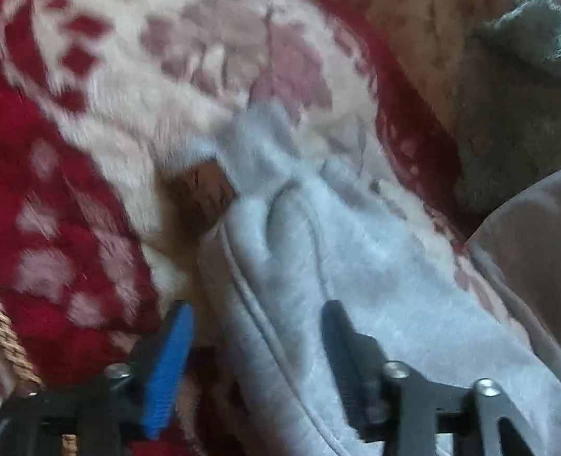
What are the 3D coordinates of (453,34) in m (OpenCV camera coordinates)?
(0.262, -0.282, 0.361)

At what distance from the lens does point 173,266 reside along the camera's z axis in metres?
0.17

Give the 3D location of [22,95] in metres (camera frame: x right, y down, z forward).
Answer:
(-0.127, -0.066, 0.111)

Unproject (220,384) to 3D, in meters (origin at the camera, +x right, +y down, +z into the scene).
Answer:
(-0.027, 0.074, 0.137)

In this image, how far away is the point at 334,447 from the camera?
0.10 m

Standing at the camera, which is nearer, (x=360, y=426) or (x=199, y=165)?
(x=360, y=426)

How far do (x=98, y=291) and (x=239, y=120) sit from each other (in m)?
0.13

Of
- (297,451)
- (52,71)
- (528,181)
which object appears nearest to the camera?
(297,451)

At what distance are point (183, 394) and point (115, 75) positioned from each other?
6.58 inches

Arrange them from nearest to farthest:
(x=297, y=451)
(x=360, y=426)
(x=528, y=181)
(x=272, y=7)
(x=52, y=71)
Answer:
(x=360, y=426) < (x=297, y=451) < (x=52, y=71) < (x=272, y=7) < (x=528, y=181)

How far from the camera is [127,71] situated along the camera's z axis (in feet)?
0.48

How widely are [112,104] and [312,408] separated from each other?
168mm

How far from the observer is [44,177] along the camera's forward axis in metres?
0.12

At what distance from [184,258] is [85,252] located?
5.7 centimetres

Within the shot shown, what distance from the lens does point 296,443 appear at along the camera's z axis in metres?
0.10

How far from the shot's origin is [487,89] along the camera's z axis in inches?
13.29

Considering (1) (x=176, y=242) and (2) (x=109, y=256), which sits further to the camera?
(1) (x=176, y=242)

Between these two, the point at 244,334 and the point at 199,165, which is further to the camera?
the point at 199,165

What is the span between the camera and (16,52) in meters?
0.11

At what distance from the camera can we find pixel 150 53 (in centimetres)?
15.8

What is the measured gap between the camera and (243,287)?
0.416 feet

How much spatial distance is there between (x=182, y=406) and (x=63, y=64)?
182 millimetres

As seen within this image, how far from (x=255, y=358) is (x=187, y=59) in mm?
173
